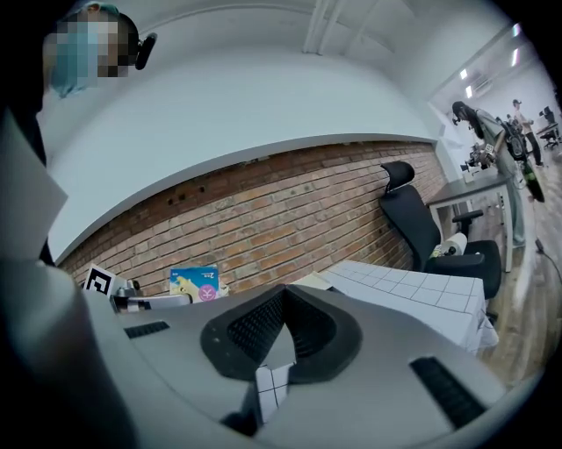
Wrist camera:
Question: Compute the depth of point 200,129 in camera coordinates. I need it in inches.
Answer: about 20.8 in

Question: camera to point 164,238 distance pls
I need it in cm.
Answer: about 56.6 cm

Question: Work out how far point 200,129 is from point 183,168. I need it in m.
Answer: about 0.235 m

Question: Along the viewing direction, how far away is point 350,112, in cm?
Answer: about 71.9 cm

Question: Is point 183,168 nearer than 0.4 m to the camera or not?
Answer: no

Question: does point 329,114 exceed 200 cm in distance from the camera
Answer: no

